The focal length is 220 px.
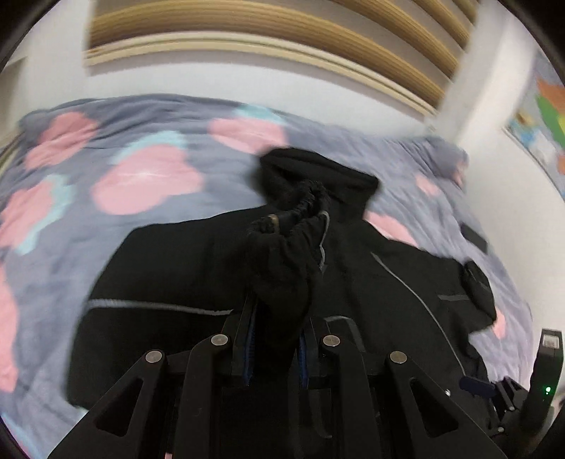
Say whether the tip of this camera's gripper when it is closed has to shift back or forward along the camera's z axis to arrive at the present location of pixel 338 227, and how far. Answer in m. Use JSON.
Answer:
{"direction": "forward", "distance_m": 0.239}

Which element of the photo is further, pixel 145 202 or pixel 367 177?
pixel 367 177

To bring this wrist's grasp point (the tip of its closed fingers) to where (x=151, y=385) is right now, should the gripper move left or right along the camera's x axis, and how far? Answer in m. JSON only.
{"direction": "left", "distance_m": 0.039}

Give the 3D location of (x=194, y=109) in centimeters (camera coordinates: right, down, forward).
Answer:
(-24.1, -37.7, 51.6)

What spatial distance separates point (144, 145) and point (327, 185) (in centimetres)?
42.5

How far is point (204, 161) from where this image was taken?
0.42 meters

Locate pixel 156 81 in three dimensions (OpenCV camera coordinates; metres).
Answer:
(-0.361, -0.470, 0.446)

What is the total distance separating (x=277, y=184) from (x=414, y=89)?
2.569 feet

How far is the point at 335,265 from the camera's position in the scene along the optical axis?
327mm

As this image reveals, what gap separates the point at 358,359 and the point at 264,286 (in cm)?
5.0

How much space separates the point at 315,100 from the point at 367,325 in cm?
69.3

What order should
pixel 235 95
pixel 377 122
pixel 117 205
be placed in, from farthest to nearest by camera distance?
pixel 377 122, pixel 235 95, pixel 117 205

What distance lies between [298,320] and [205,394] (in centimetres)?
5.1

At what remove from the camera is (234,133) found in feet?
1.65

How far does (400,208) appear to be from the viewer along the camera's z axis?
1.719 ft

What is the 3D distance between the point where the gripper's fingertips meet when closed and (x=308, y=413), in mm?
177

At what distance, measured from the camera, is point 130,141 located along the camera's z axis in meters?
0.40

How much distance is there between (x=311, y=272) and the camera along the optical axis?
9.7cm

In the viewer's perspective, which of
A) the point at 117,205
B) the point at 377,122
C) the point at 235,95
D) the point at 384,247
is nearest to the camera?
the point at 117,205

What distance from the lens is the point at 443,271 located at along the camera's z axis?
1.318 feet

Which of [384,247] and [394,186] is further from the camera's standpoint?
[394,186]

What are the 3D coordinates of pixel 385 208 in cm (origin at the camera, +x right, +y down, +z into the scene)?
(27.1, -8.1, 50.5)

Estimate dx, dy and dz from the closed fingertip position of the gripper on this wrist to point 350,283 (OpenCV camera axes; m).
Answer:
(0.110, 0.031, 0.188)

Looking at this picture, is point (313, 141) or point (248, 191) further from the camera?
point (313, 141)

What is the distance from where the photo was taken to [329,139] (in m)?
0.60

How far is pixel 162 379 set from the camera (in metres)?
0.06

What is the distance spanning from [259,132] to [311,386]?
575 mm
